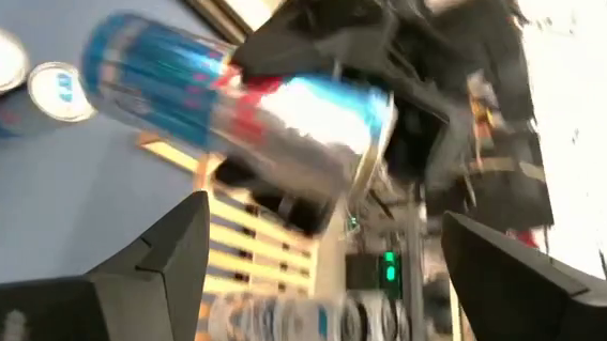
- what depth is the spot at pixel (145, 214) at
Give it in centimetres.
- 48.6 centimetres
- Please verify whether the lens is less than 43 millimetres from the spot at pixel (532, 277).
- no
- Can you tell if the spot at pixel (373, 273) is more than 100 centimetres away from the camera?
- yes
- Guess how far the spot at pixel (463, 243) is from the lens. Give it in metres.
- 0.090 metres
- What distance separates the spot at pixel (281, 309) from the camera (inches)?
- 12.2 inches
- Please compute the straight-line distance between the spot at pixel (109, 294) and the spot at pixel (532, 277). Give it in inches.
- 2.8 inches
